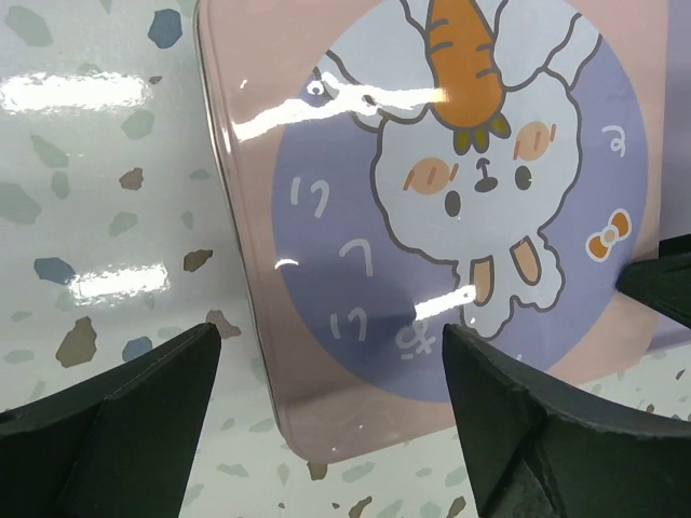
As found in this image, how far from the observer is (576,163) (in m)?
0.17

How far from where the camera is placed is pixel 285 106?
13.4cm

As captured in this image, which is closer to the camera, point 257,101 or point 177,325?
point 257,101

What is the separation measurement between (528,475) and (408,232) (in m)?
0.09

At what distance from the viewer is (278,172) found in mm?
138

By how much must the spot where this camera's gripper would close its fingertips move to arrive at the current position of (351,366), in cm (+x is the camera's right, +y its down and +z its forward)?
(0.8, 1.5, 1.3)

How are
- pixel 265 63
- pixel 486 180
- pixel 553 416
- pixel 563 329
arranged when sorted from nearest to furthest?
pixel 553 416, pixel 265 63, pixel 486 180, pixel 563 329

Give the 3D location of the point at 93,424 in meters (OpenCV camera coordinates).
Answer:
(-0.046, 0.029, 0.074)

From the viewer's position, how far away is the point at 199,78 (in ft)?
0.59

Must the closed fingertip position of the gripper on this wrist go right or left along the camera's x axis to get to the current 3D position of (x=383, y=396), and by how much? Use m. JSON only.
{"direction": "right", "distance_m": 0.021}

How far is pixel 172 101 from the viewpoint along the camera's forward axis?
179 mm

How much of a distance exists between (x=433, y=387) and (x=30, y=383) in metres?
0.18

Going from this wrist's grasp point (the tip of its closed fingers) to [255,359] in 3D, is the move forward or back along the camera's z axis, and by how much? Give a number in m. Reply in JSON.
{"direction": "forward", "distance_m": 0.073}

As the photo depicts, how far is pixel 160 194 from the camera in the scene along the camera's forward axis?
0.19 metres

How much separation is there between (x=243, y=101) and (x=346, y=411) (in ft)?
0.39

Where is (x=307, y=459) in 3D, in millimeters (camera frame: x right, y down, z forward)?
(-18, 77, 164)

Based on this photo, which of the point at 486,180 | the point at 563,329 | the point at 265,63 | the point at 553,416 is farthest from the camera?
the point at 563,329

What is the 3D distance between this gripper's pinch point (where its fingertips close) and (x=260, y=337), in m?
0.03

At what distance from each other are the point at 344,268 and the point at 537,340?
9.4 centimetres

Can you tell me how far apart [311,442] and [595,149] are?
16.4 cm

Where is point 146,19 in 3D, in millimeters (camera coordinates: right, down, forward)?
(-84, -98, 169)

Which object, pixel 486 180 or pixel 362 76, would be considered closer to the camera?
pixel 362 76

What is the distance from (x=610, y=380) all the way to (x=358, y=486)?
19.5cm

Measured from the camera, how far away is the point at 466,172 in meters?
0.16

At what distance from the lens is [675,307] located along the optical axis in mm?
172

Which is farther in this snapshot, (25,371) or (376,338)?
(25,371)

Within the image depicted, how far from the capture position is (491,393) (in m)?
0.10
